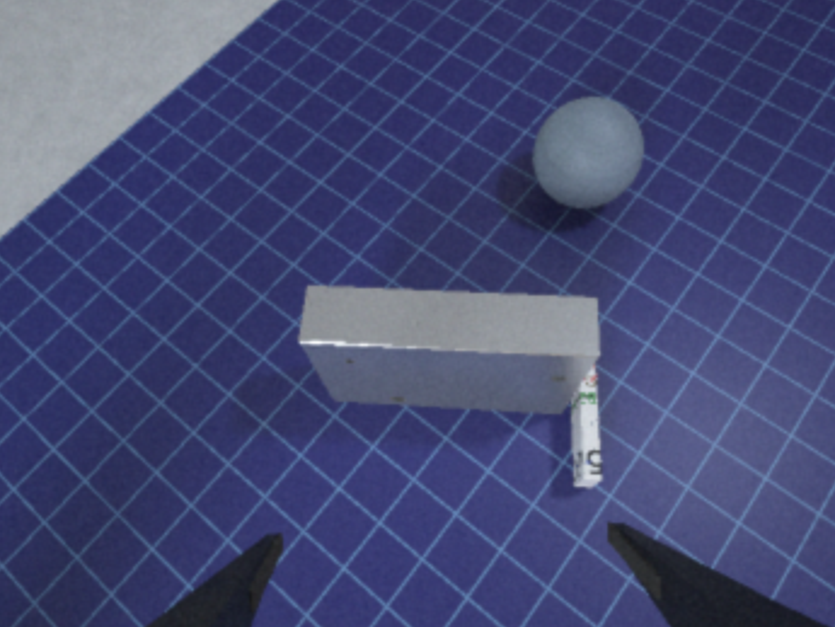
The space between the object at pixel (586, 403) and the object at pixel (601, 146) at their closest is 8.8 cm.
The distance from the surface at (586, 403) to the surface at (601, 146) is 12.6 cm.
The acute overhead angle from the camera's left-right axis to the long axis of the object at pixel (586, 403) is 87°.
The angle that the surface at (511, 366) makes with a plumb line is 0°.
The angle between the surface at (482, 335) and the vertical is 90°.
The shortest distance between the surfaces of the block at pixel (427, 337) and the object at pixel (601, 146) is 8.5 cm.
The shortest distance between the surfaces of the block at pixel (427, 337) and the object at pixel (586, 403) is 0.4 cm.
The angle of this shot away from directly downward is 25°.
